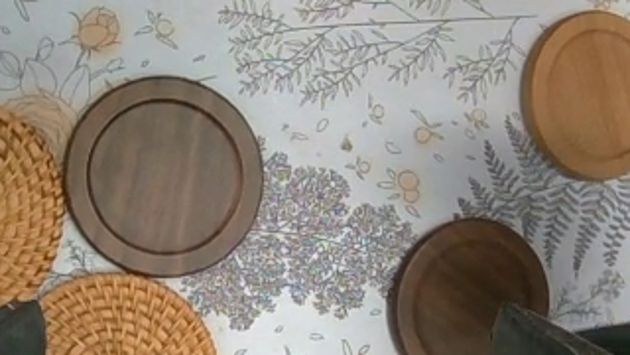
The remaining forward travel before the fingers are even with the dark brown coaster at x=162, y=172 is 16 cm.
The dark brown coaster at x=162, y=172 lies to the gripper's left.
